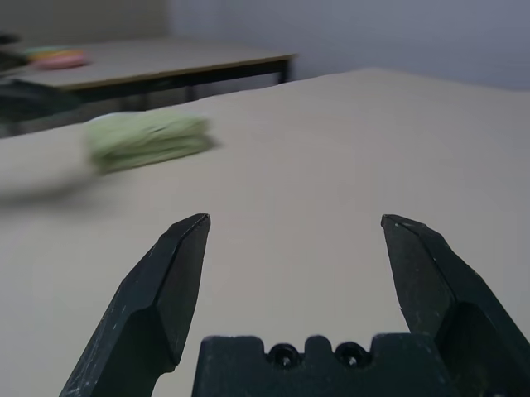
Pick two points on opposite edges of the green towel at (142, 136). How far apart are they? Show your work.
Actual span ≈ 18.9 cm
Edges: (87, 148), (207, 124)
Span in the image = sqrt((207 - 87)^2 + (148 - 124)^2) = 122 px
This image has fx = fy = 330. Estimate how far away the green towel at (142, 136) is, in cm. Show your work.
Distance = focal length * actual span / span in the image = 330 * 18.9 / 122 = 51.1 cm
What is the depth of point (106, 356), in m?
0.065
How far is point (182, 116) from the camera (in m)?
0.549
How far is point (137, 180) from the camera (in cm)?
44.2
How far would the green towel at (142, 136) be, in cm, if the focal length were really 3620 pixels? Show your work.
Distance = focal length * actual span / span in the image = 3620 * 18.9 / 122 = 560.8 cm
